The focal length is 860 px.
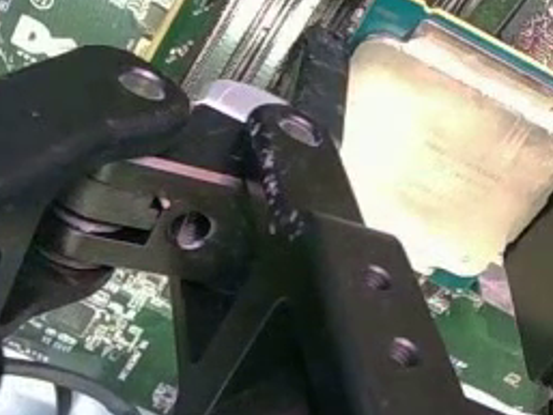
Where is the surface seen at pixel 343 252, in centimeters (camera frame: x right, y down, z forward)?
(0.7, 0.5, 8.7)

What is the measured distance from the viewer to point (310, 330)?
0.081 m

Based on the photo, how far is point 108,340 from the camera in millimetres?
243

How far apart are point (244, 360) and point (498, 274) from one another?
0.417ft

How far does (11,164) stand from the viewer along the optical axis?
0.085 m

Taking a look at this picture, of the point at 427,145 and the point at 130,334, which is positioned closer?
the point at 427,145

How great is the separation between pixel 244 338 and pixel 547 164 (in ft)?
0.228

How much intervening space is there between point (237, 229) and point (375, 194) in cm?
4.8

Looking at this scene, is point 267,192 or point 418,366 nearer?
point 418,366

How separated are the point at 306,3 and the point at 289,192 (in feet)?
0.290

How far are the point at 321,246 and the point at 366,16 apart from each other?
0.058 meters

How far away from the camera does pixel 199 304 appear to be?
0.362 feet

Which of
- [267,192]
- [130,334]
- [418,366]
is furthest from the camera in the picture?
[130,334]

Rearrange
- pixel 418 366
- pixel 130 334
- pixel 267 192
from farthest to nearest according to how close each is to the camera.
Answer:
pixel 130 334 → pixel 267 192 → pixel 418 366

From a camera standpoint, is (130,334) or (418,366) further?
(130,334)

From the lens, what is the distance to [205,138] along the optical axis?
0.114 m

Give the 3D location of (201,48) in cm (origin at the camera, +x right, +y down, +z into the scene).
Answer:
(-1.5, -3.4, 18.3)

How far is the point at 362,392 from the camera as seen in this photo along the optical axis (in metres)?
0.071

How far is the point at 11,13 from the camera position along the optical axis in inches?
7.53

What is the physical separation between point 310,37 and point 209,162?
3.8 cm

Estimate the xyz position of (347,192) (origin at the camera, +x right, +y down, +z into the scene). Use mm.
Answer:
(9, -2, 105)

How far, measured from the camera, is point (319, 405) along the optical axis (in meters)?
0.075

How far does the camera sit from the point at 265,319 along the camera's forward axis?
0.093m
